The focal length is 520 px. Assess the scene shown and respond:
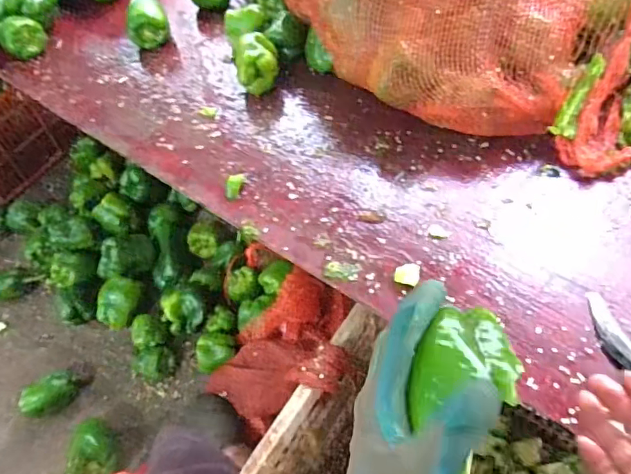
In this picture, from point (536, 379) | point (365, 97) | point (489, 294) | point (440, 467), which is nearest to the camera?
point (440, 467)

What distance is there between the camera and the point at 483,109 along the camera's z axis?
638 mm

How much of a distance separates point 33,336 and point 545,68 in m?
0.943

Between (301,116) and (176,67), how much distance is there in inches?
9.84

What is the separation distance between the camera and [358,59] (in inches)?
27.01

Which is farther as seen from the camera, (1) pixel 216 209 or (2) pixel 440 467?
(1) pixel 216 209

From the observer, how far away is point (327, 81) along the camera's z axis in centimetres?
79.7

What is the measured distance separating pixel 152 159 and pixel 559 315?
555mm

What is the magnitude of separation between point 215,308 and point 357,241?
38.8 centimetres

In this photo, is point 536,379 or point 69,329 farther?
point 69,329

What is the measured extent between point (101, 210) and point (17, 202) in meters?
0.234

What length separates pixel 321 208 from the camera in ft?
2.136

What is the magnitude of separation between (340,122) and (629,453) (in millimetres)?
528

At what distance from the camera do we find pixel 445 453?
0.275 meters

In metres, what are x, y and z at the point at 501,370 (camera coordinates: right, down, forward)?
(0.112, 0.081, 0.308)

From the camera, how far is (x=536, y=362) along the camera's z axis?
1.647 ft

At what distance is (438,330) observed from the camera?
331mm

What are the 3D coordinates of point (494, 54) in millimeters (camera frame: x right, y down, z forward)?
(219, -223, 633)

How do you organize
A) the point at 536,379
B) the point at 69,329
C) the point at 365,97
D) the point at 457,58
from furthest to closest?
the point at 69,329
the point at 365,97
the point at 457,58
the point at 536,379

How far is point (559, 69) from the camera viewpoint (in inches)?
24.65

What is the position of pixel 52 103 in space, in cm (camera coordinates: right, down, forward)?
(-40.8, -20.7, 81.5)

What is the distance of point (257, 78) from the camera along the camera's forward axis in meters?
0.761

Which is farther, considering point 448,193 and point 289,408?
point 448,193
